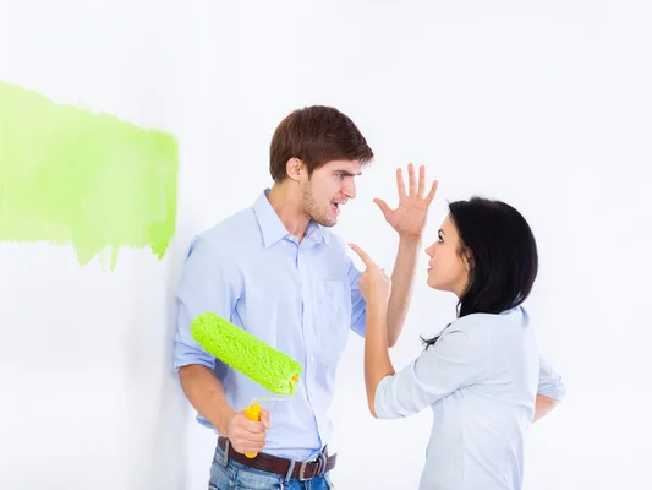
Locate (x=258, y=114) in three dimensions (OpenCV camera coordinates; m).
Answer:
(-0.20, -0.38, 2.30)

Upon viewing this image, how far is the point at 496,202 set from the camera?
5.42 feet

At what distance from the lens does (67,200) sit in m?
1.15

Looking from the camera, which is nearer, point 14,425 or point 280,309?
point 14,425

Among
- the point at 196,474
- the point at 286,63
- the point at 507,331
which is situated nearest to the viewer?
the point at 507,331

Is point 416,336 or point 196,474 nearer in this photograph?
point 196,474

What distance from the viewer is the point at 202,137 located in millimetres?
1853

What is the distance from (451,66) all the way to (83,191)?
1.90 m

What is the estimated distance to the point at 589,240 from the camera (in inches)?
112

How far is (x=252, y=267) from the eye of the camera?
168 centimetres

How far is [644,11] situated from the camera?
111 inches

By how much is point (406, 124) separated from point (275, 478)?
1.57 m

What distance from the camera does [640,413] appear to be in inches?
113

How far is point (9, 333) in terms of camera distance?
1.01m

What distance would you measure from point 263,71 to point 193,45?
1.96ft

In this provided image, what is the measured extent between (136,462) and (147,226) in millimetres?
444

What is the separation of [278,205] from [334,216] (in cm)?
13

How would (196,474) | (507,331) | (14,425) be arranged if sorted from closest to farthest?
(14,425) < (507,331) < (196,474)

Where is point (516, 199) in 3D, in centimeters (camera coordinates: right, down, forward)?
(69, -17, 283)

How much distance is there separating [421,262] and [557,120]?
0.77 m

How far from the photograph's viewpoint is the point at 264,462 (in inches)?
63.9

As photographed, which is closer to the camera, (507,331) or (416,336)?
(507,331)

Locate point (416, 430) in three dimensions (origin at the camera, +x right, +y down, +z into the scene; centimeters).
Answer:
(33, 67, 285)
